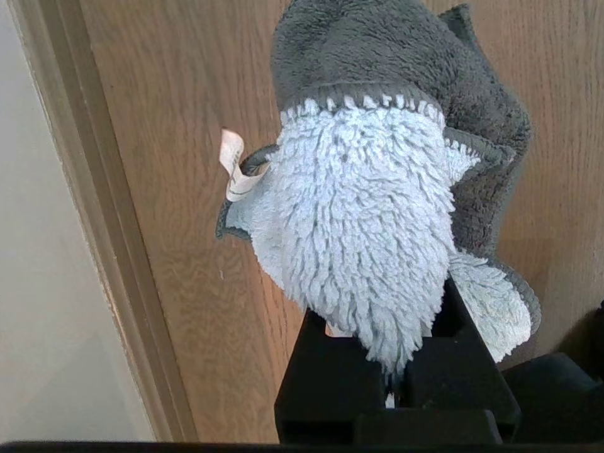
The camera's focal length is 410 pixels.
how far behind the spot at pixel (227,36), depth-wise, is the spot at pixel (591,297) in centimeters? Leave out the unit.
Answer: 7.5
